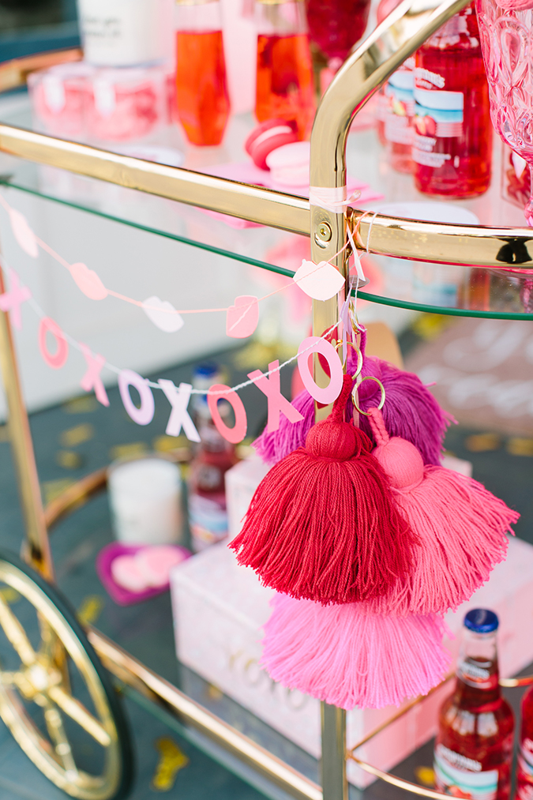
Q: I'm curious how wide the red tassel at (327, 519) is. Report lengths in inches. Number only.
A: 3.7
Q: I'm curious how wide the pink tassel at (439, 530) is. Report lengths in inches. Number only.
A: 4.1
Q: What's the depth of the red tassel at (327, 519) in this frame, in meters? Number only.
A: 0.744
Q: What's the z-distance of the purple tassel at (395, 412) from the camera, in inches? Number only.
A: 32.5
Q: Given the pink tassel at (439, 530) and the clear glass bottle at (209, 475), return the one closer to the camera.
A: pink tassel
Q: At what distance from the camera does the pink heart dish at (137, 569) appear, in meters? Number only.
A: 1.535
